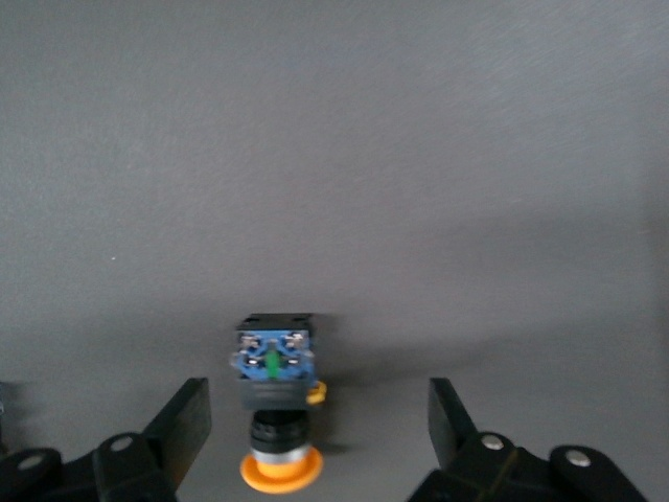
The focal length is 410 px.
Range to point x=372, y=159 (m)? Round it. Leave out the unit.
0.20
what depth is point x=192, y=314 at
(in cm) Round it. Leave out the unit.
21
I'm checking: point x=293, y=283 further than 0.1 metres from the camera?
yes
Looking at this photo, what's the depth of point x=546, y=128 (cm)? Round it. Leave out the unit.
19
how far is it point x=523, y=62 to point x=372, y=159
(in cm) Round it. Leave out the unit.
8
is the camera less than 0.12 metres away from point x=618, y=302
no
